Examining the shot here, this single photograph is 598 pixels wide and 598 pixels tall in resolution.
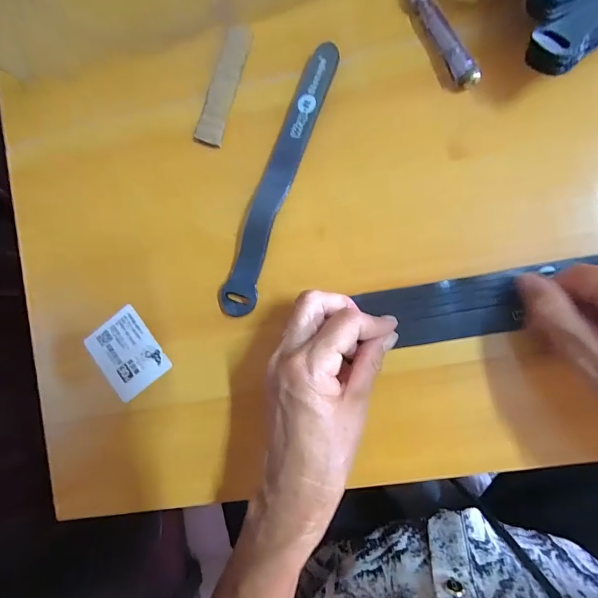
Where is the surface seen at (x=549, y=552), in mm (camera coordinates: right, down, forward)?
(183, 185, 292)

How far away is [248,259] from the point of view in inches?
11.36

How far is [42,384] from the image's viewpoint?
325mm

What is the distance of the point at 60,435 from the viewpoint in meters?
0.325

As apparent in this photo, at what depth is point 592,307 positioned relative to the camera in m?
0.225

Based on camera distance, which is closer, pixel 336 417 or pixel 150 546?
pixel 336 417

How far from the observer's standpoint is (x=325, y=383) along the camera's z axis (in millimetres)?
220

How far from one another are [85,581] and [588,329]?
2.267 feet

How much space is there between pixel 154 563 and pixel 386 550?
1.875ft

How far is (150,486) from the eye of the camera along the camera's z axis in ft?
1.009

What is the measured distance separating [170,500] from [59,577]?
380 millimetres

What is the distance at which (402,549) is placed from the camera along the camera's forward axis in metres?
0.278

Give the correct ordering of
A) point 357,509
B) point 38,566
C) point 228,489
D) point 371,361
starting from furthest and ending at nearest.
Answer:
point 38,566
point 357,509
point 228,489
point 371,361

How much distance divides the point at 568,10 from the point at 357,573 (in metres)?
0.374

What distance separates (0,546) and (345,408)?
0.487 m

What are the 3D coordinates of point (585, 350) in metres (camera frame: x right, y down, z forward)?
(0.151, 0.027, 0.212)

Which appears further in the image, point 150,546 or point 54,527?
point 150,546

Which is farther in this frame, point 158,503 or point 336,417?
point 158,503

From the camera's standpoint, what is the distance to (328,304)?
25.4 centimetres

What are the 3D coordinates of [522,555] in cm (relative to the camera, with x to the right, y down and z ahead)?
(15.4, 17.8, 27.8)

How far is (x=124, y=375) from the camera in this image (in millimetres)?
310

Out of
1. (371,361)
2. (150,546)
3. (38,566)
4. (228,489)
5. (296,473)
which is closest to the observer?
(296,473)

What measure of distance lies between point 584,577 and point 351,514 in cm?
23.1
